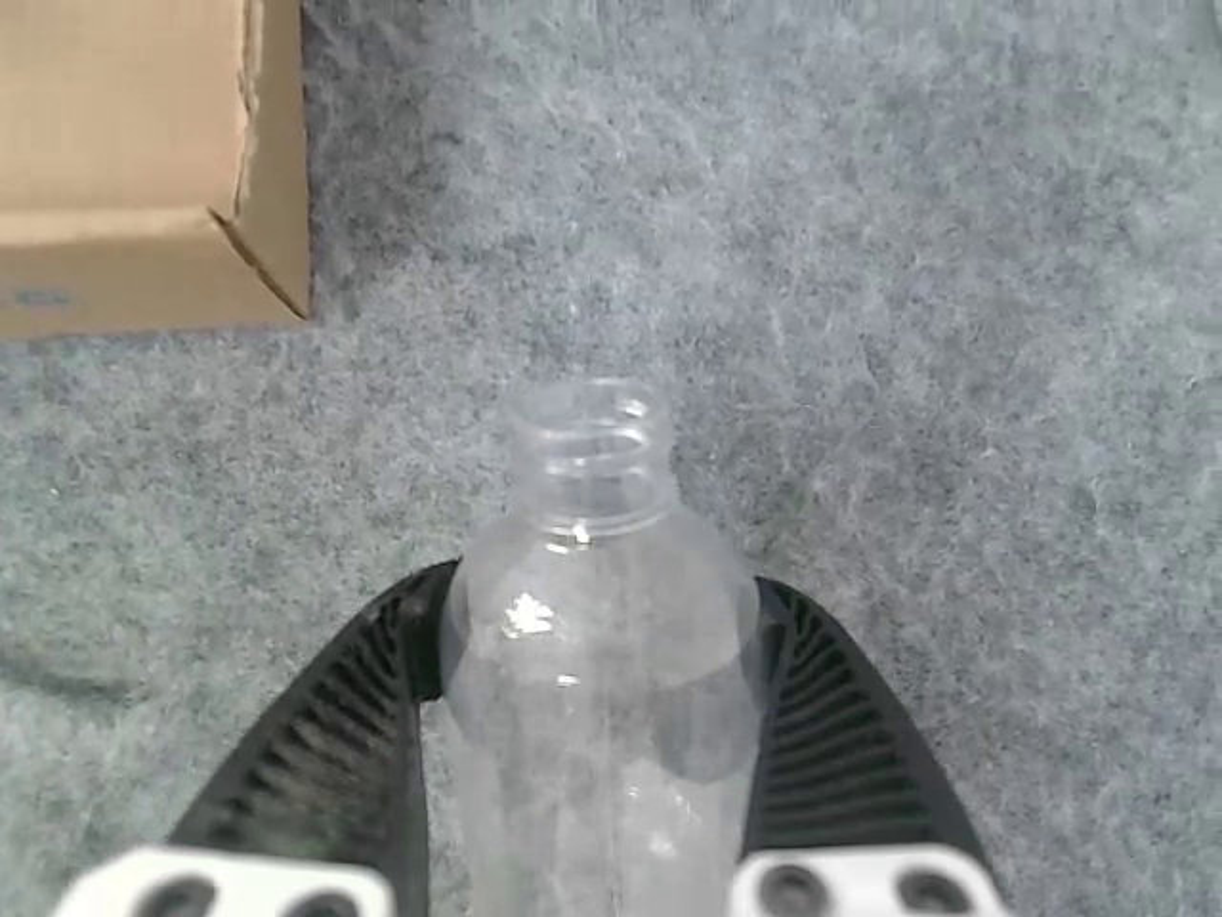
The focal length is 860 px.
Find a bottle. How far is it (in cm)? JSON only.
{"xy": [604, 679], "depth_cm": 12.6}
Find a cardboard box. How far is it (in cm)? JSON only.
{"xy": [96, 157], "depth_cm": 18.7}
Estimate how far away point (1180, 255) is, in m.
0.218
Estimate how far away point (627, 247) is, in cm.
20.1
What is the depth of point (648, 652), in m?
0.127
